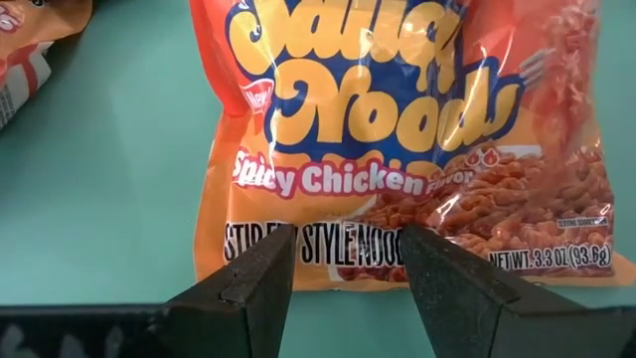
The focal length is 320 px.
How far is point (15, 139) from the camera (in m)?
0.130
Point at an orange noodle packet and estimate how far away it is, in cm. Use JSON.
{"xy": [407, 139], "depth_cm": 9.6}
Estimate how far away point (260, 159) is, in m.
0.100
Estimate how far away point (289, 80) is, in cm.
9.4
